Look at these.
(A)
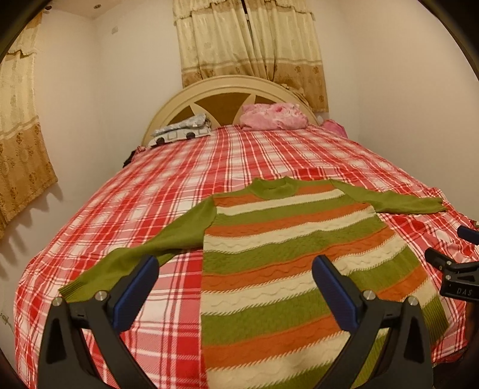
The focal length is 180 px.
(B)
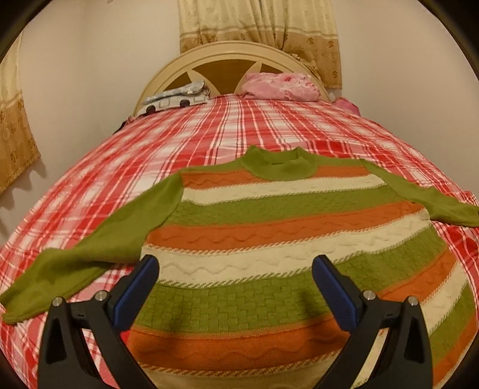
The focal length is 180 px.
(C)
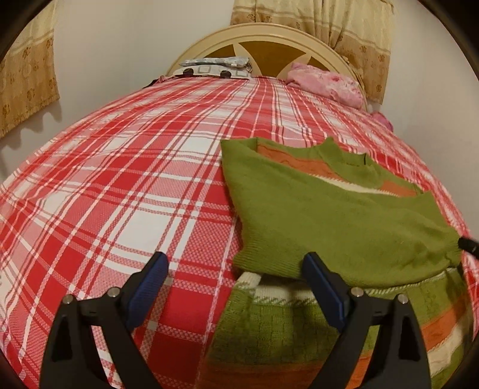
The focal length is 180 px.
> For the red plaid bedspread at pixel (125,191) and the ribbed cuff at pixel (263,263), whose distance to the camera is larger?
red plaid bedspread
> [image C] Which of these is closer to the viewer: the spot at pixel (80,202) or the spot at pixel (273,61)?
spot at pixel (80,202)
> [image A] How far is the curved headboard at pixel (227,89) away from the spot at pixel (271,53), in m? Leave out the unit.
0.62
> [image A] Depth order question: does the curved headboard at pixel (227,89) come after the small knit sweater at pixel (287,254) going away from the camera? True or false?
True
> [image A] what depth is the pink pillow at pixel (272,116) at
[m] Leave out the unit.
1.32
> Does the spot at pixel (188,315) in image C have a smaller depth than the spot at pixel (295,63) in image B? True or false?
True
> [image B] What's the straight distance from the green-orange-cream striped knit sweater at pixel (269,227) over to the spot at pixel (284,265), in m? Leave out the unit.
0.05
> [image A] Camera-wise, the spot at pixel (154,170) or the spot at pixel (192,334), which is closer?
spot at pixel (192,334)
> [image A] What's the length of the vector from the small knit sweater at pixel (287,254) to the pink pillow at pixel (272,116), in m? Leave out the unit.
1.30
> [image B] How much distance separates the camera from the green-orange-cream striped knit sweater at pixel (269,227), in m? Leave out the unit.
0.21
